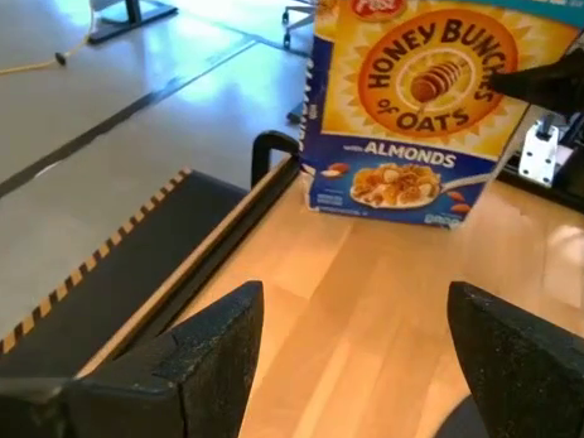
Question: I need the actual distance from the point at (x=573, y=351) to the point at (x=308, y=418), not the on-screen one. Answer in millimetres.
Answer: 324

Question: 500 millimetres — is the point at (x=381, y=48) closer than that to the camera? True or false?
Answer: True.

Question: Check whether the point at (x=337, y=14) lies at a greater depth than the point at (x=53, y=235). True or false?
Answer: False.

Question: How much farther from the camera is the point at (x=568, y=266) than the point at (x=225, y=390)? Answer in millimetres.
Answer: 426

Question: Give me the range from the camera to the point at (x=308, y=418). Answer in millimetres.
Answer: 349

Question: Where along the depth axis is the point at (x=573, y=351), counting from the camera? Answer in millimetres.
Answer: 64

